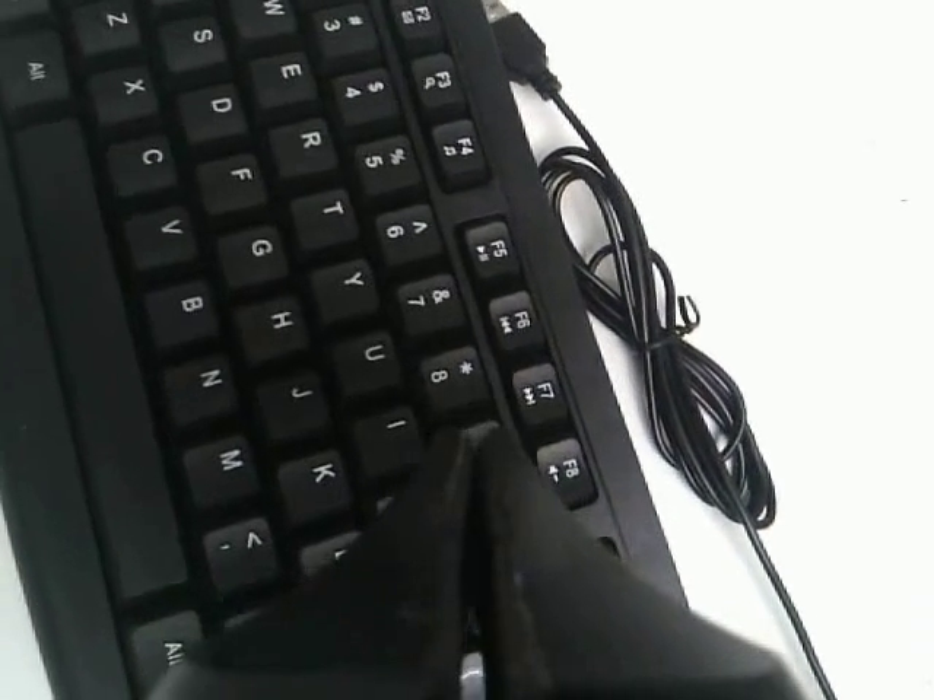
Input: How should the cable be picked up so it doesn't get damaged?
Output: Grip the bundled part gently and avoid yanking on the connector or bending the wire sharply.
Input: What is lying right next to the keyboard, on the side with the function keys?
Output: A bundled black cable
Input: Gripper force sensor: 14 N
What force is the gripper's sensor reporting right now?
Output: The gripper force sensor reads 14 N.
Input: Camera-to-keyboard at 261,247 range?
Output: 172 mm
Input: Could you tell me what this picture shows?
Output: A black keyboard with white lettering lies on a white surface beside a coiled black cable, with dark gripper fingers reaching in from the bottom.
